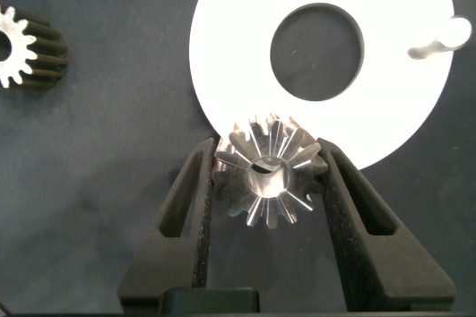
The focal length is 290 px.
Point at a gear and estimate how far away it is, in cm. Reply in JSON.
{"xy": [270, 164], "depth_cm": 10.7}
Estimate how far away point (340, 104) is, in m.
0.158
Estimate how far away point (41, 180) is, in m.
0.191
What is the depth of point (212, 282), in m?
0.197
